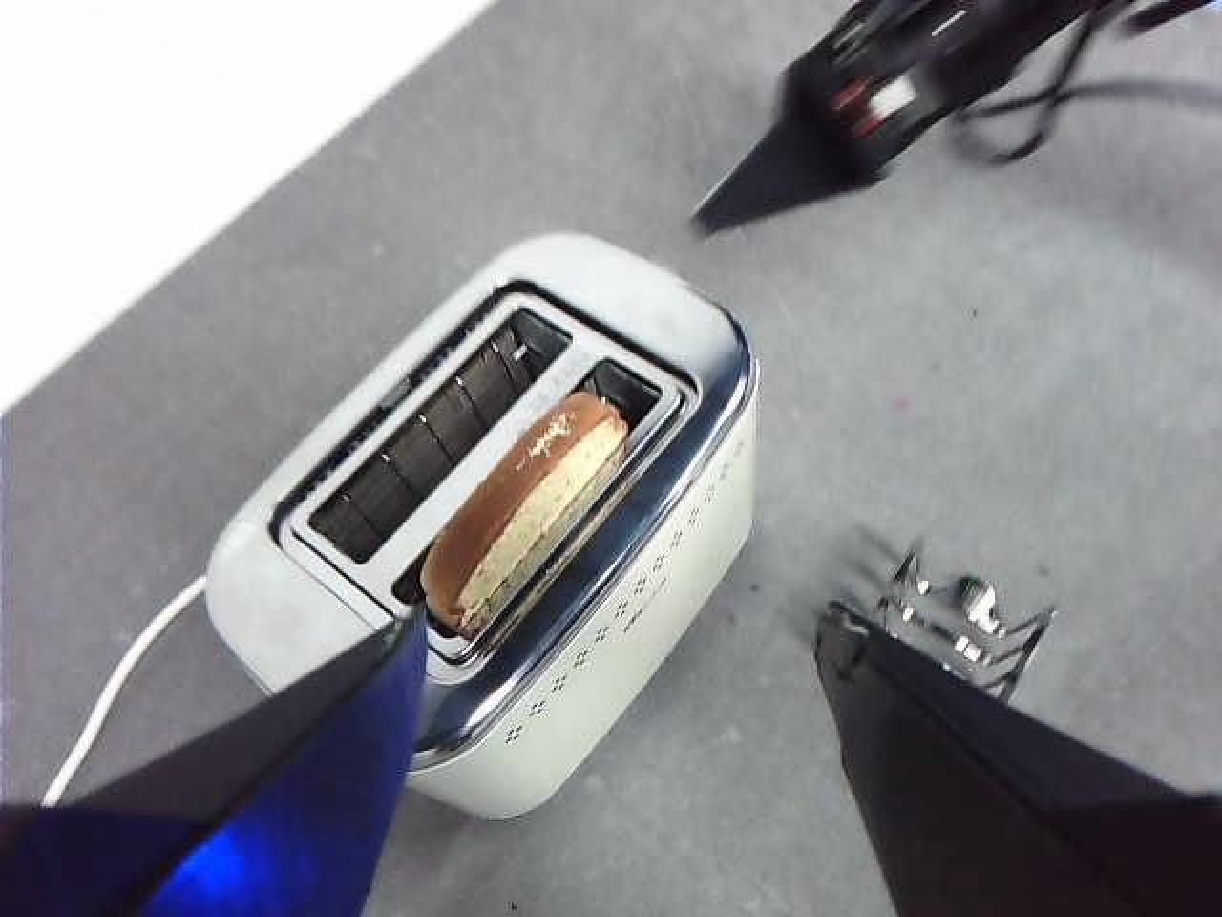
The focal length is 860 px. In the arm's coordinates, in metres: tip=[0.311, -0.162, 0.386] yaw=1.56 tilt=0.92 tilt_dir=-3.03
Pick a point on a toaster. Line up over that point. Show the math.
Toaster: at (631, 575)
Where the gripper would land: (742, 886)
Offset right in the image ≈ -0.031 m
Offset up in the image ≈ 0.100 m
Image right, in the arm's axes = (cos(yaw), sin(yaw)) = (cos(1.56), sin(1.56)) = (0.011, 1.000)
Image up, in the arm's axes = (-sin(yaw), cos(yaw)) = (-1.000, 0.011)
Move = offset right × image right + offset up × image up = -0.031 × (0.011, 1.000) + 0.100 × (-1.000, 0.011) = (-0.100, -0.030) m
Target = tip + move = (0.311, -0.162) + (-0.100, -0.030) = (0.211, -0.192) m
Distance to move = √((-0.100)² + (-0.030)²) = 0.104 m
Lined up before moving (within 0.02 m)? 0.104 ≥ 0.02, so no
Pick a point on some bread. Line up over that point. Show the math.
Bread: at (527, 511)
Where the gripper would land: (742, 886)
Offset right in the image ≈ -0.061 m
Offset up in the image ≈ 0.104 m
Image right, in the arm's axes = (cos(yaw), sin(yaw)) = (cos(1.56), sin(1.56)) = (0.011, 1.000)
Image up, in the arm's axes = (-sin(yaw), cos(yaw)) = (-1.000, 0.011)
Move = offset right × image right + offset up × image up = -0.061 × (0.011, 1.000) + 0.104 × (-1.000, 0.011) = (-0.105, -0.060) m
Target = tip + move = (0.311, -0.162) + (-0.105, -0.060) = (0.206, -0.222) m
Distance to move = √((-0.105)² + (-0.060)²) = 0.121 m
Lined up before moving (within 0.02 m)? 0.121 ≥ 0.02, so no
